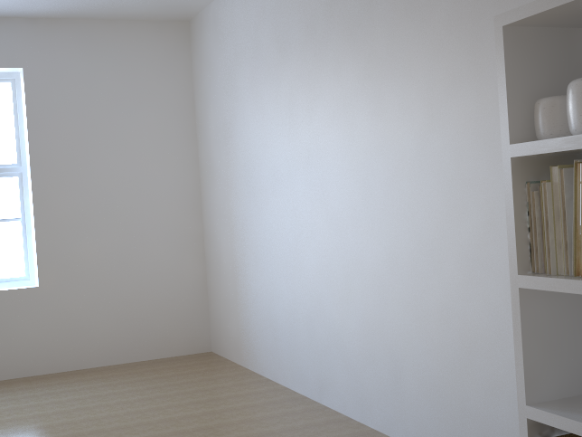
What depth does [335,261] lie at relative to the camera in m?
4.49

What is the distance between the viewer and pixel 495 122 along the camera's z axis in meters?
3.13

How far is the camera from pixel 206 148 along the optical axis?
6521 millimetres

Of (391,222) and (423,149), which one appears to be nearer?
(423,149)

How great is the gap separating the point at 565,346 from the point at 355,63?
2.02 meters

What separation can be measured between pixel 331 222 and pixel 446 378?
1.26m

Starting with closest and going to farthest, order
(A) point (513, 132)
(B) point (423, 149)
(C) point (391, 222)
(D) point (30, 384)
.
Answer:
(A) point (513, 132), (B) point (423, 149), (C) point (391, 222), (D) point (30, 384)

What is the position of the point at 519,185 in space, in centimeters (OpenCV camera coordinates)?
(72, -10, 254)

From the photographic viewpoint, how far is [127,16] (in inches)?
252

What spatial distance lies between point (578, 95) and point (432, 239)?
1373 mm

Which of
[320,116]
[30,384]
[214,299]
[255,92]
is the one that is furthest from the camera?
[214,299]

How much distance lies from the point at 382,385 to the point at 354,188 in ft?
3.37

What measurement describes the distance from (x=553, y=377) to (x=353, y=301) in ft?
5.95

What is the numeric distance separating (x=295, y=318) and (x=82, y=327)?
2.12 metres

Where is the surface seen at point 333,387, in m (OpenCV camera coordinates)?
(0.24, 0.98, 4.64)

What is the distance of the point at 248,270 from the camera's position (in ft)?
19.0

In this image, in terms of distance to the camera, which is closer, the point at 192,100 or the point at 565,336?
the point at 565,336

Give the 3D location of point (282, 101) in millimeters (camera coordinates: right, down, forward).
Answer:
(-54, -731, 5025)

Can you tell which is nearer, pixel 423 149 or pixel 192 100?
pixel 423 149

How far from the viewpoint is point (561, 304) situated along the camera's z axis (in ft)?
8.53

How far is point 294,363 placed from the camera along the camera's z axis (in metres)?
5.15

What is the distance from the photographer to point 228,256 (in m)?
6.21

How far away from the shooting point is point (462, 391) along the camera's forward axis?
3.46 metres
